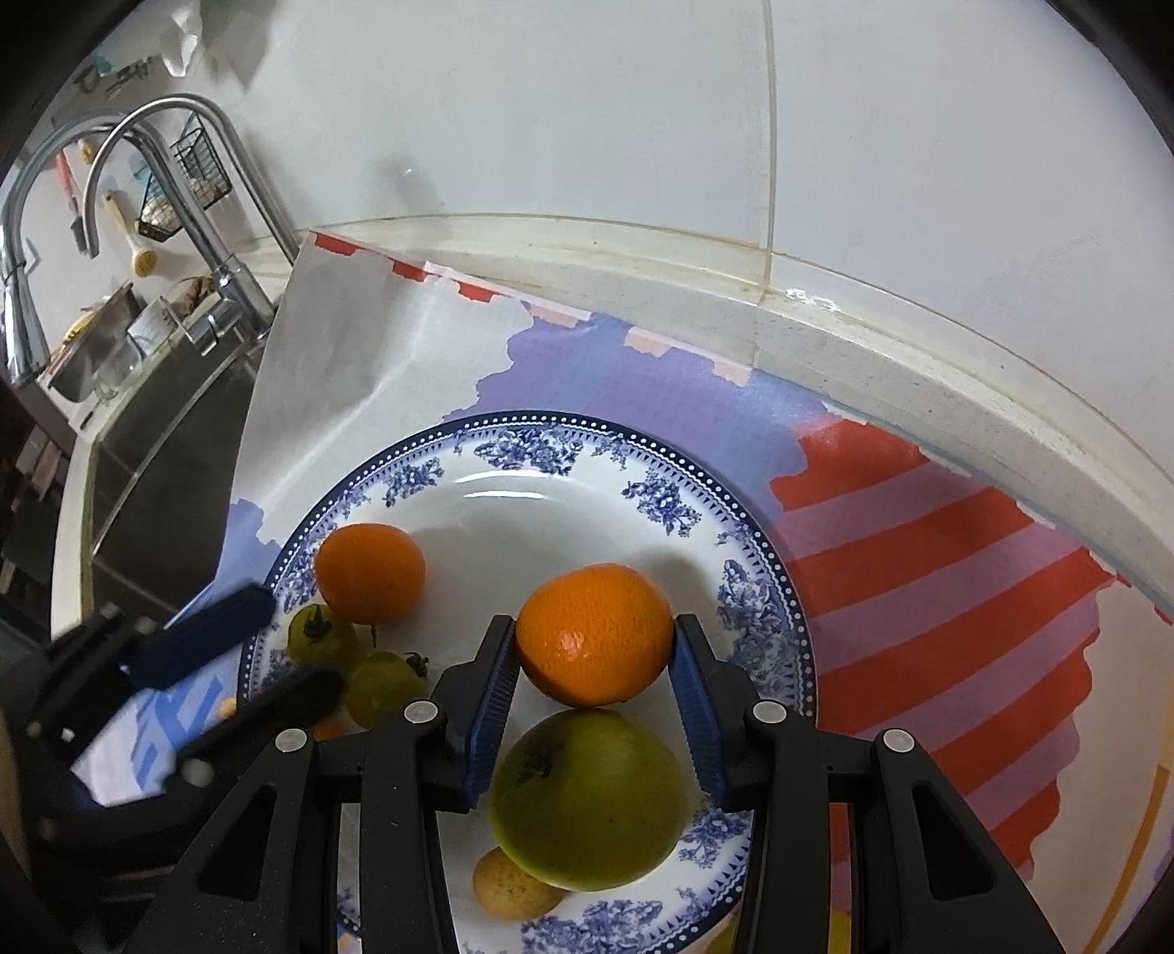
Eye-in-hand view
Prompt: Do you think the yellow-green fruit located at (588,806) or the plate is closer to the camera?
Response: The yellow-green fruit is closer.

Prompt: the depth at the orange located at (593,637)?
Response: It's roughly 9.9 centimetres from the lens.

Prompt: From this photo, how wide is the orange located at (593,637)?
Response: 3.9 centimetres

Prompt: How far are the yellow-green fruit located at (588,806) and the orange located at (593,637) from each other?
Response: Close to 3.9 centimetres.

